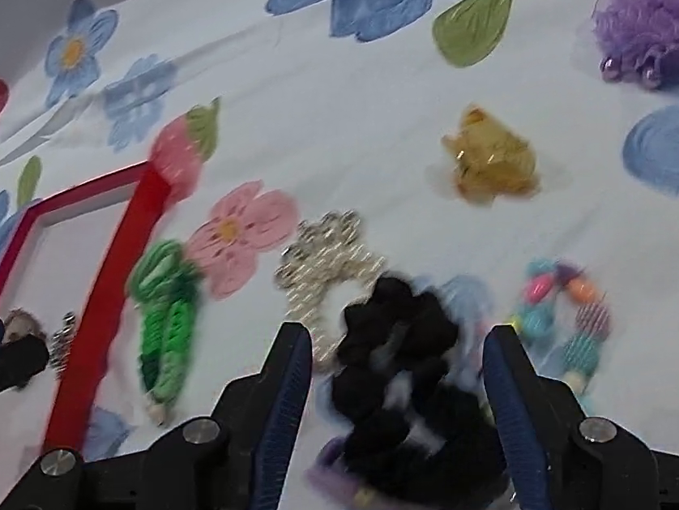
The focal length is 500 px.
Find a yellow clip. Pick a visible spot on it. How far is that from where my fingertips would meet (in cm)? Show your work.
Where the fingertips would meet: pixel (395, 344), depth ≈ 12.9 cm
Yellow clip: pixel (490, 155), depth ≈ 21.2 cm
Ahead = object depth - fingertip depth = 21.2 - 12.9 = 8.3 cm
Right of the fingertips ≈ 4.2 cm
Down from the fingertips ≈ -5.9 cm
Total distance = √(ahead² + right² + down²) = √(8.3² + 4.2² + (-5.9)²) = 11.0 cm
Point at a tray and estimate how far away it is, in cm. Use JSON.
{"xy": [113, 276], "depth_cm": 28.8}
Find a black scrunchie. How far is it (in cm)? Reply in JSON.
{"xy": [405, 357], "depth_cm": 16.8}
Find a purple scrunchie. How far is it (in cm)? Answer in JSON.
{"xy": [664, 33], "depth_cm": 20.9}
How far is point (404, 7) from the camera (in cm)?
33.6
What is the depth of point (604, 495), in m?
0.061
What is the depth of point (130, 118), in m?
0.447
